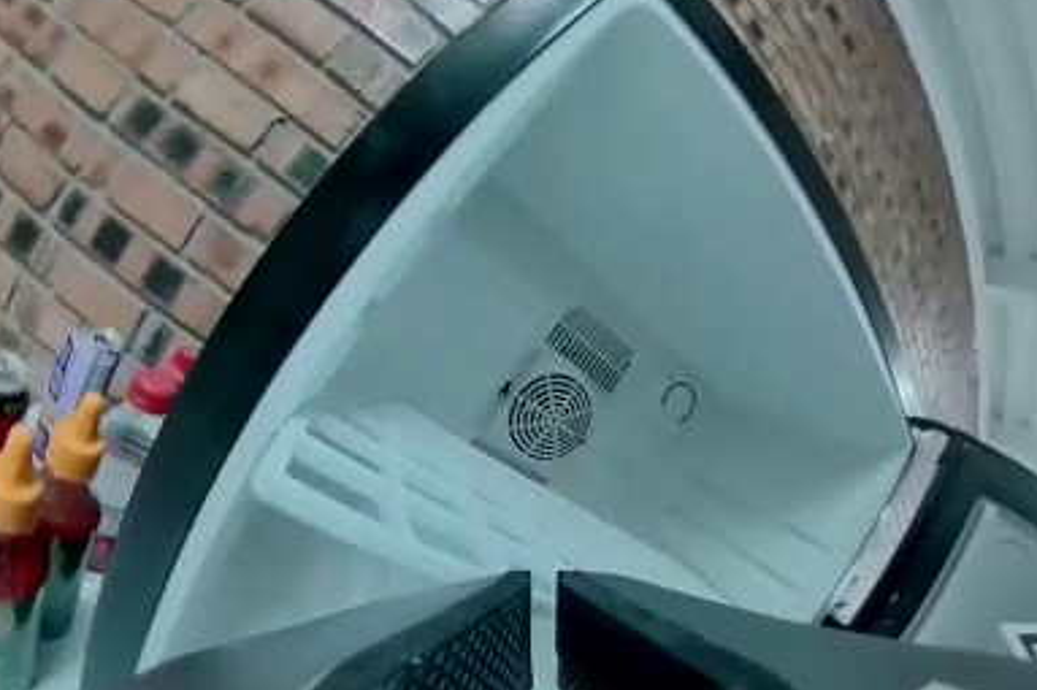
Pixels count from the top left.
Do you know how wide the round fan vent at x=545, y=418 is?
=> approx. 7.7 centimeters
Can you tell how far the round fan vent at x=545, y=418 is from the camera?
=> approx. 35.7 centimeters
